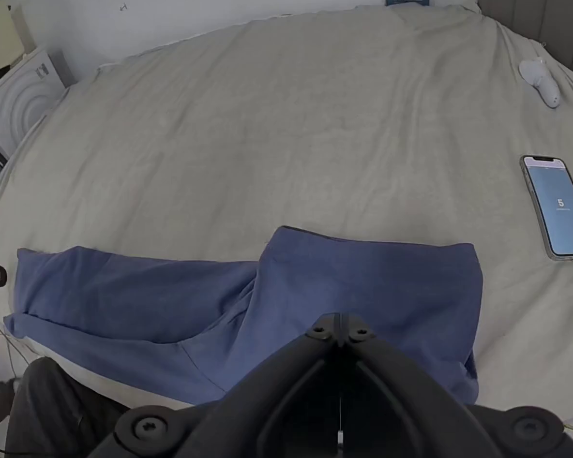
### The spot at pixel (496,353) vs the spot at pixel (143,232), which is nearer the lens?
the spot at pixel (496,353)

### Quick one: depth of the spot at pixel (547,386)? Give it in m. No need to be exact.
0.13 meters

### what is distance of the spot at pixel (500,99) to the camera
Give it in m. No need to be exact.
0.30 meters

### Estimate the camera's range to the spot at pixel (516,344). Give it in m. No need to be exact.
0.16 meters

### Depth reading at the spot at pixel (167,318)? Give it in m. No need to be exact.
0.25 meters

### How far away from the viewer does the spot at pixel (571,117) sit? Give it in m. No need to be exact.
0.24 meters

